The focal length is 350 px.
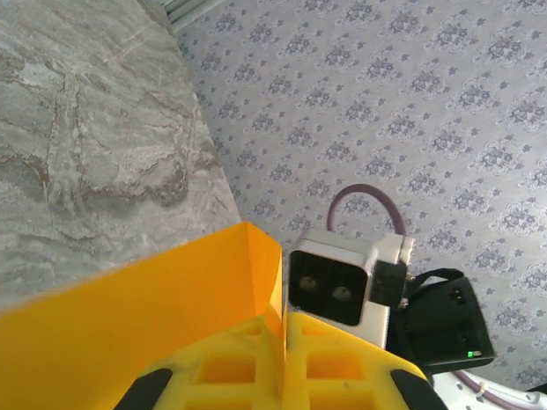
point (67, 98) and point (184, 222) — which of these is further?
point (184, 222)

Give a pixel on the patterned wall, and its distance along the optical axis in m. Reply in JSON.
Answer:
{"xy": [412, 98], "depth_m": 0.619}

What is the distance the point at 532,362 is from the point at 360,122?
1.721ft

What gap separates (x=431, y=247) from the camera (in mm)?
638

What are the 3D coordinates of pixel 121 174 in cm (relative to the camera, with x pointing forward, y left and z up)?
(46.8, 20.6, 4.1)

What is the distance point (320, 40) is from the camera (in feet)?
2.228

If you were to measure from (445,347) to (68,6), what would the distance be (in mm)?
603

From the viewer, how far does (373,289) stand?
17.4 centimetres

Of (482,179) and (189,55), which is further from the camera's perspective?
(189,55)

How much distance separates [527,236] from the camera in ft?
1.888

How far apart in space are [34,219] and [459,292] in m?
0.388

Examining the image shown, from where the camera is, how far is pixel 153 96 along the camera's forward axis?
591mm

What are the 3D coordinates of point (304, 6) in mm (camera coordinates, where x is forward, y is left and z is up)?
(682, -61, 396)

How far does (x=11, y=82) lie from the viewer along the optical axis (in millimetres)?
368

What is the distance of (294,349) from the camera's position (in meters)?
0.070

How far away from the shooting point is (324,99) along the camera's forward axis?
0.691 meters

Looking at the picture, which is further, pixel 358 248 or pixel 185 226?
pixel 185 226

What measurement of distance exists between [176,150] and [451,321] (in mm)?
499

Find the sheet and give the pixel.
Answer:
[122, 317]
